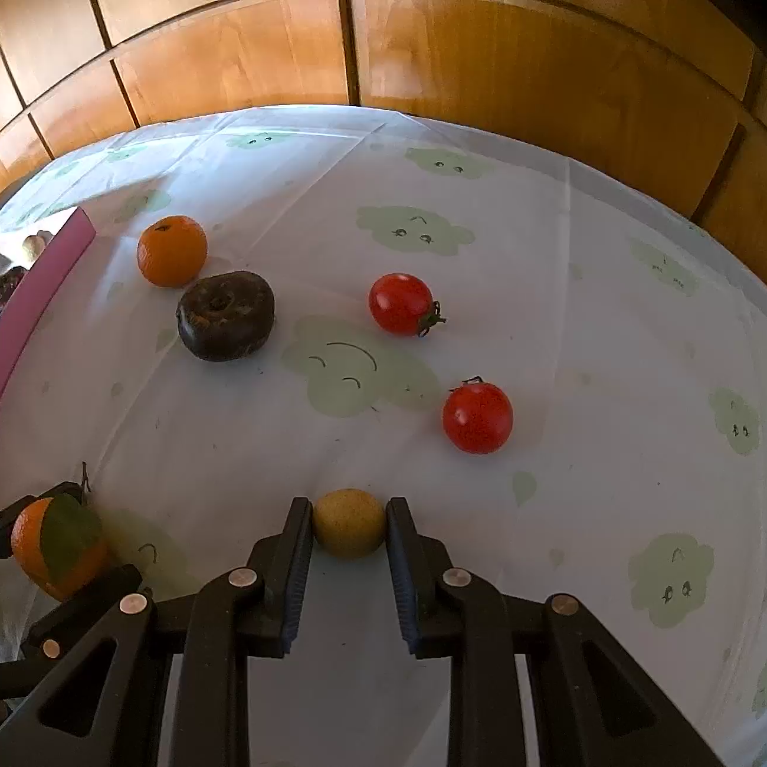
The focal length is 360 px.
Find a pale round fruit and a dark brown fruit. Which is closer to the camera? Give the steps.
Pale round fruit: pixel (347, 517), depth ≈ 10.7 cm
Dark brown fruit: pixel (226, 312), depth ≈ 13.5 cm
Comparison: 10.7 < 13.5
Closer: pale round fruit
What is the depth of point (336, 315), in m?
0.160
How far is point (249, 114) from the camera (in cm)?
28.7
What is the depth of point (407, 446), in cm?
13.3
